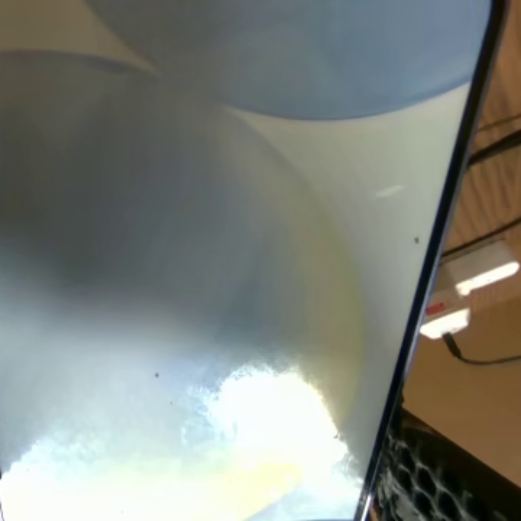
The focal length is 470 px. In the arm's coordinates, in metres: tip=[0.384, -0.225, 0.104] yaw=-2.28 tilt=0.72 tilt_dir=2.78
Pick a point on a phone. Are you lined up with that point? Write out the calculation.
Phone: at (201, 149)
Spot straight below the gripper: (188, 427)
Gap right in the image ≈ 0.010 m
Gap up in the image ≈ 0.045 m
Image right, in the arm's axes = (cos(yaw), sin(yaw)) = (cos(-2.28), sin(-2.28)) = (-0.651, -0.759)
Image up, in the arm's axes = (-sin(yaw), cos(yaw)) = (0.759, -0.651)
Move = gap right × image right + gap up × image up = 0.010 × (-0.651, -0.759) + 0.045 × (0.759, -0.651) = (0.028, -0.037) m
New position = tip + move = (0.384, -0.225) + (0.028, -0.037) = (0.412, -0.262) m
Length of the move = √(0.028² + (-0.037)²) = 0.046 m
Lined up (within 0.02 m)? 0.046 ≥ 0.02, so no
